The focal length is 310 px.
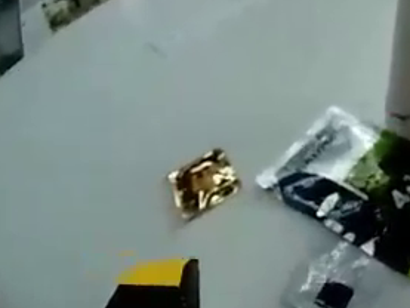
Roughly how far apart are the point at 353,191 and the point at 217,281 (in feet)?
0.437

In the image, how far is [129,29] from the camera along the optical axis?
0.663 m

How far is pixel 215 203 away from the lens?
0.920 ft

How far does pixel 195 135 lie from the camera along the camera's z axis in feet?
1.145

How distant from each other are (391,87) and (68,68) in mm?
633

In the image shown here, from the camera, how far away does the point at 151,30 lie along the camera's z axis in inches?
24.02

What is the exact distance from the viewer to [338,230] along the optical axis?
8.64 inches

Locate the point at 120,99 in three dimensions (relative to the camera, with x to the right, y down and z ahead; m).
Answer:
(-0.131, -0.075, 0.458)

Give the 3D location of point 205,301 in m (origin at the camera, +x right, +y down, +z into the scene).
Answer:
(-0.008, 0.111, 0.225)

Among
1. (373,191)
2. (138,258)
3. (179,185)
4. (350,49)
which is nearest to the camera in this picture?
(373,191)

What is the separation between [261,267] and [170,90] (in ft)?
0.909

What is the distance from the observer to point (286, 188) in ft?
0.860

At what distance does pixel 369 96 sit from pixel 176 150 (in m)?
0.219

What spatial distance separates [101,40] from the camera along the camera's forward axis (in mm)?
675

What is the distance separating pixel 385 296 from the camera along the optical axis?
174 mm

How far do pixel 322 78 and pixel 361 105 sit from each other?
68mm

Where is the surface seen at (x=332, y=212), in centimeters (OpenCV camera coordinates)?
(9.8, 4.8, 23.0)

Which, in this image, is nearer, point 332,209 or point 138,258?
point 332,209

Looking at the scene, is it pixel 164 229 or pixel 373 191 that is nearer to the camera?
pixel 373 191

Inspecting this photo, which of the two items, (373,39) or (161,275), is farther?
(373,39)

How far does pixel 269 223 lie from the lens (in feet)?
0.816

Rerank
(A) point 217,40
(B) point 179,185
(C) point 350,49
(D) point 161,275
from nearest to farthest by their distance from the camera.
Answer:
(D) point 161,275 < (B) point 179,185 < (C) point 350,49 < (A) point 217,40

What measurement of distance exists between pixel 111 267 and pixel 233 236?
12.3cm
